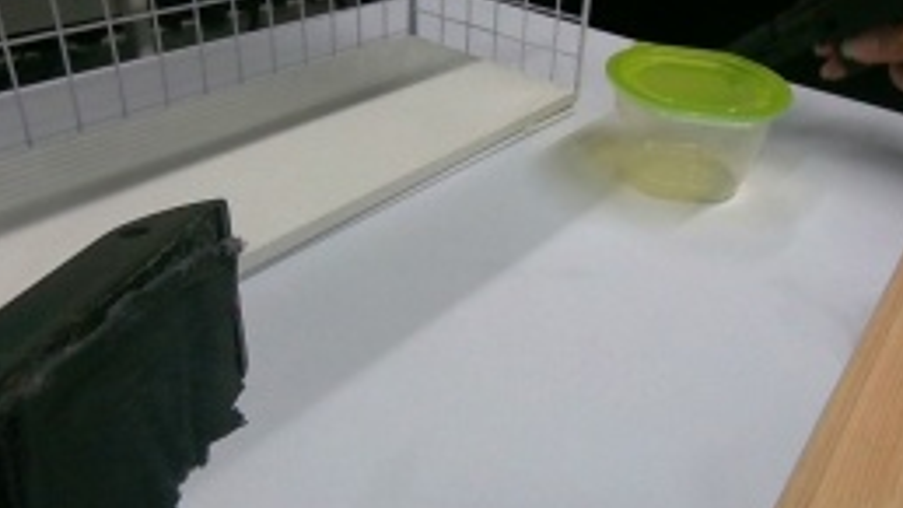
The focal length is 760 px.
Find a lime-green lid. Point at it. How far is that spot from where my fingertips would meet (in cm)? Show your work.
Where the fingertips would meet: pixel (604, 257), depth ~ 11.4 cm
Lime-green lid: pixel (691, 82), depth ~ 44.1 cm
Forward = object depth - fingertip depth = 44.1 - 11.4 = 32.7 cm
Right of the fingertips ~ 7.8 cm
Down from the fingertips ~ -8.0 cm
Straight-line distance = sqrt(forward**2 + right**2 + down**2) = sqrt(32.7**2 + 7.8**2 + (-8.0)**2) = 34.6 cm
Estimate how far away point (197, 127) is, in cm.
42.0
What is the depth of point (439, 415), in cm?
27.6
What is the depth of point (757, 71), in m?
0.440
